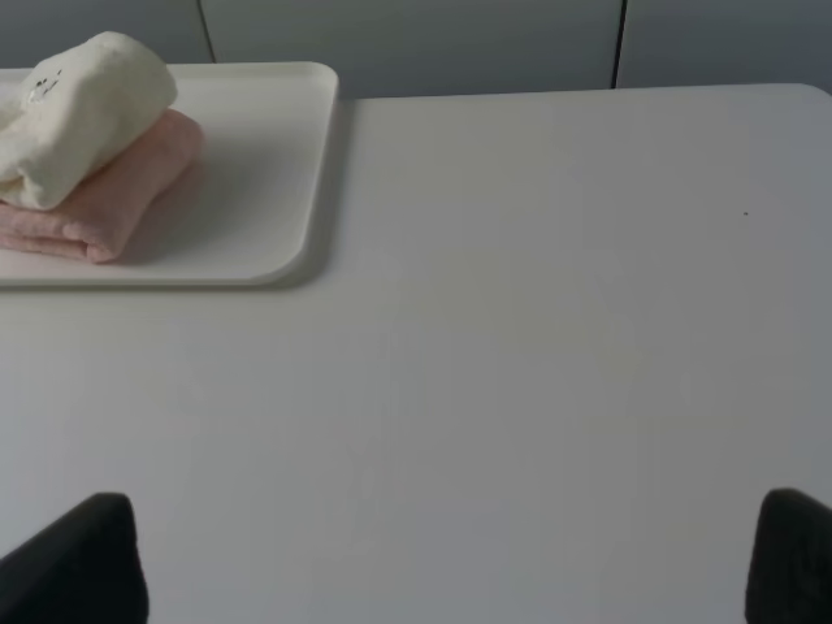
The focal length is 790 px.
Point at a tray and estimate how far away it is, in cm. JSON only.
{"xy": [232, 226], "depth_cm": 54.3}
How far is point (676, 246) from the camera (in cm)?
51.8
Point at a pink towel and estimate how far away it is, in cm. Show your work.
Location: (91, 228)
Edge pixels: (22, 250), (198, 153)
Size in pixels = √((198 − 22)² + (250 − 153)²) = 201 px
Real size ≈ 13.7 cm
Depth = focal length × real size ÷ size in pixels = 790 × 13.7 ÷ 201 = 53.8 cm
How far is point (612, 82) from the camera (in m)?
0.701
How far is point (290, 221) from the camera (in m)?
0.545
